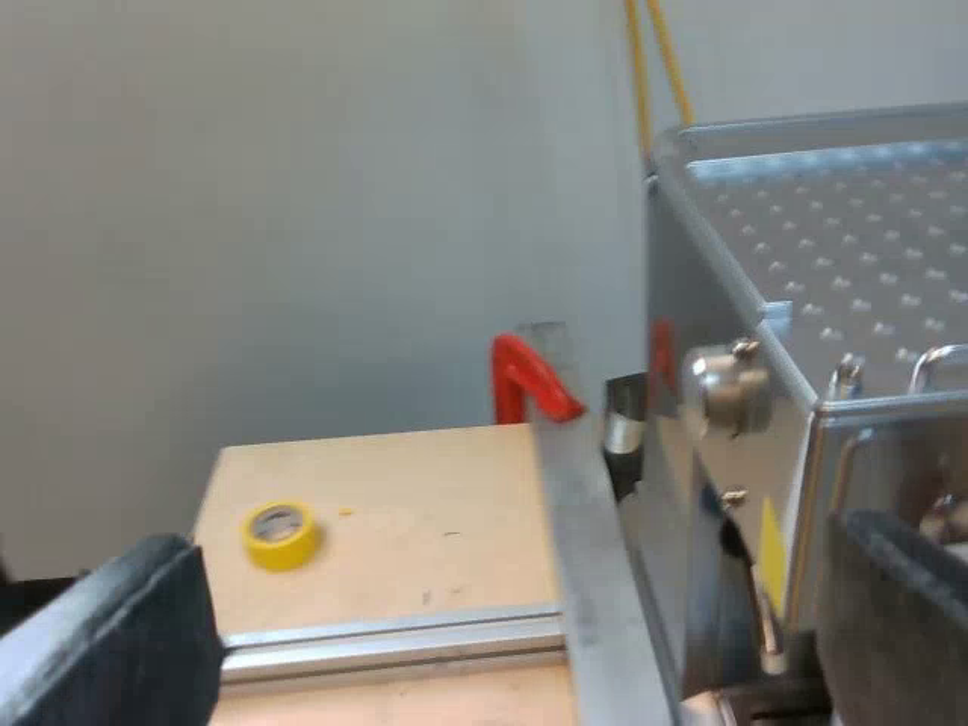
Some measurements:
the yellow tape roll vs the steel espresso machine closest: The steel espresso machine
width (the yellow tape roll): 5.5 cm
